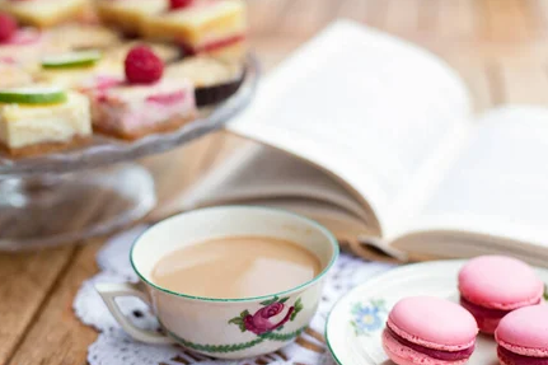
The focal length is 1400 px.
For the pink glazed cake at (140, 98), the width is 6.3 centimeters.
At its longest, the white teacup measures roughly 11.6 centimeters.
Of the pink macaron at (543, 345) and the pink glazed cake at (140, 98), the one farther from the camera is the pink glazed cake.
